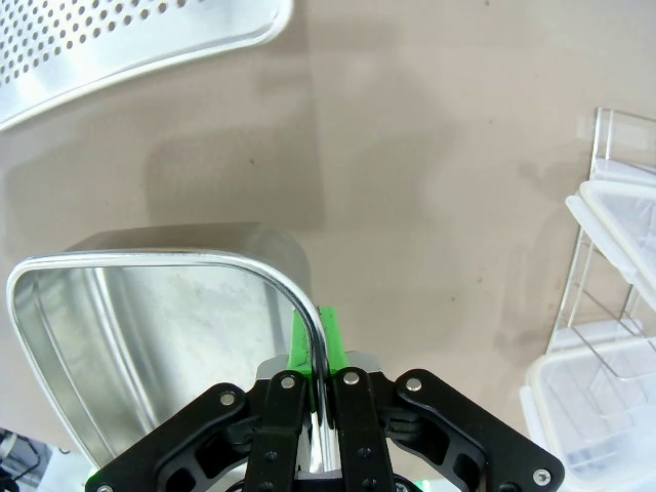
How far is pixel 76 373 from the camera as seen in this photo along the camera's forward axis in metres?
0.207

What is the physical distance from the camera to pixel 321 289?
11.25 inches

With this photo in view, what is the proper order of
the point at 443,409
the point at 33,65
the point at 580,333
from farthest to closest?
the point at 580,333 > the point at 33,65 > the point at 443,409

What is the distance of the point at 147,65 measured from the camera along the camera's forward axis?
21.5 cm

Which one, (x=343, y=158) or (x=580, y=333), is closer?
(x=343, y=158)

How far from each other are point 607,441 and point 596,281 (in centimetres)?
14.6

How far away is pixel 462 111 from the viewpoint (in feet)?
0.752

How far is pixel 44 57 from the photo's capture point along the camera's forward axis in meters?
0.204

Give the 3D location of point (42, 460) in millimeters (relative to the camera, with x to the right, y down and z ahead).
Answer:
(-599, 434, 519)

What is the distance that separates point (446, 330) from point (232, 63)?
0.264 metres

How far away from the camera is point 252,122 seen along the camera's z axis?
0.770ft

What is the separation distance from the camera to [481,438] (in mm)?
80

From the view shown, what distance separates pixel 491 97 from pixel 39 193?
0.369 meters

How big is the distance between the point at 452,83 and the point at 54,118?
0.990 feet

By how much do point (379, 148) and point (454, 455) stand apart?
19.9cm

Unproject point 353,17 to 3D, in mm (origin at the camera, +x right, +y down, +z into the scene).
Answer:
(16, -151, 205)

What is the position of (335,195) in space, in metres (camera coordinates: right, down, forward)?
(0.005, -0.040, 0.255)

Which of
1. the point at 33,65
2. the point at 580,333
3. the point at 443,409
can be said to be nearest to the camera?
the point at 443,409

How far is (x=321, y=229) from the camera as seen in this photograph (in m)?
0.266

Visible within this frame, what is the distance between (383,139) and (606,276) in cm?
24.6

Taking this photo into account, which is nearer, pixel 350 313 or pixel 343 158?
pixel 343 158

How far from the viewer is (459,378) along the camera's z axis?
0.326 metres

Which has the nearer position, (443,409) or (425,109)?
(443,409)
